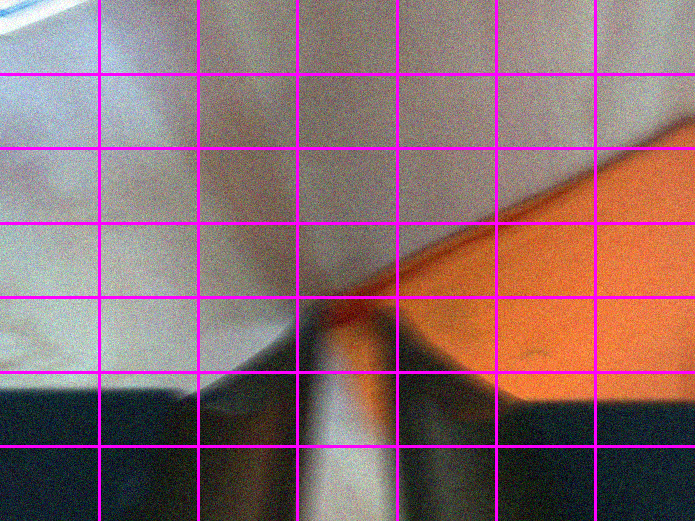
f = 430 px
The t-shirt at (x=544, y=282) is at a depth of 7 inches.
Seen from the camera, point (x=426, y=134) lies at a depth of 5 inches.
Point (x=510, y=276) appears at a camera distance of 7 inches.
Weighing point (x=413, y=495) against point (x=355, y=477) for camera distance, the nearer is point (x=413, y=495).
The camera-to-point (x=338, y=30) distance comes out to 4 inches.
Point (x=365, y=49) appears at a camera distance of 4 inches.
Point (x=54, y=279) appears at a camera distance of 5 inches.
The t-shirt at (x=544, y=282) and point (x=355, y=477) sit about 5 inches from each other.
